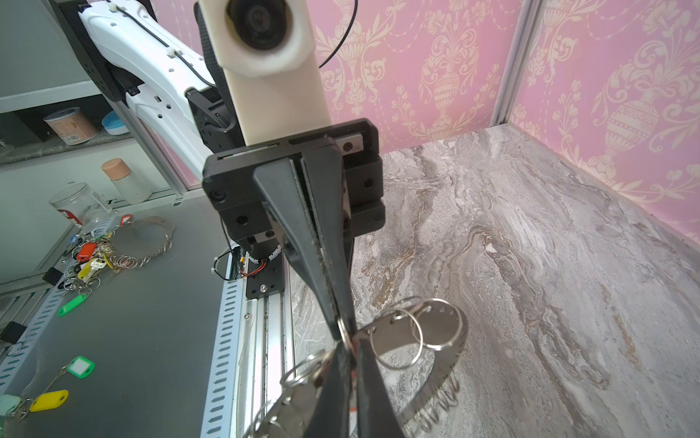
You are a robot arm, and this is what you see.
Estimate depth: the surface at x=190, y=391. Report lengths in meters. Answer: 0.365 meters
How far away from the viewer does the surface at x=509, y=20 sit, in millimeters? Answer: 650 millimeters
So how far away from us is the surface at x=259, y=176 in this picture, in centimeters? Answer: 12.3 centimeters
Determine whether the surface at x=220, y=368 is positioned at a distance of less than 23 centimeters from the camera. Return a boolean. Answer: false
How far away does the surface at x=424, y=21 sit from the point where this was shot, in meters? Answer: 0.610 meters
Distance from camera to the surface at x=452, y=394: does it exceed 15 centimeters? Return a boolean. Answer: true
